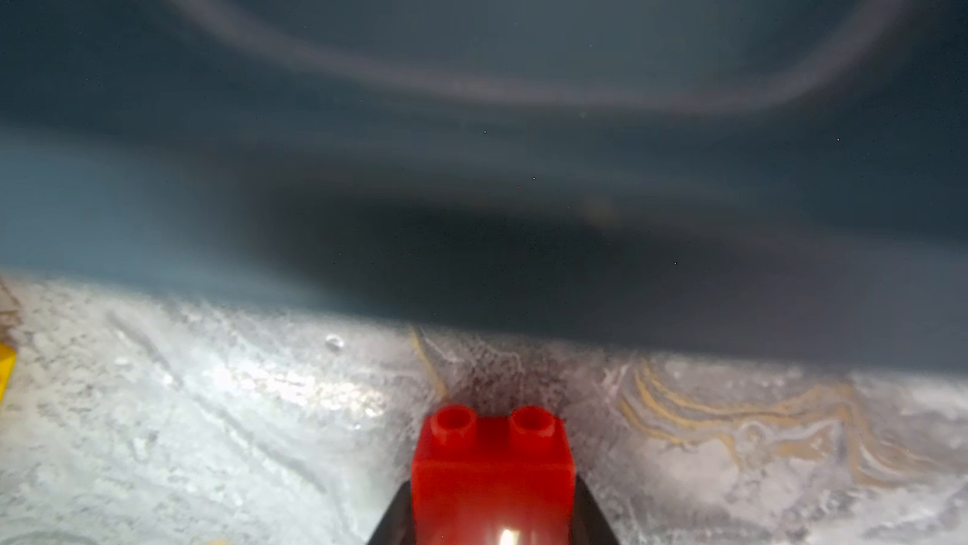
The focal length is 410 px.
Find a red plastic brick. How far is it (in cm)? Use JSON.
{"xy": [494, 470], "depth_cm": 7.7}
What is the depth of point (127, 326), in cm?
8.8
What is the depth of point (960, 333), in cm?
8.7
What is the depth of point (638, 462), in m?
0.095
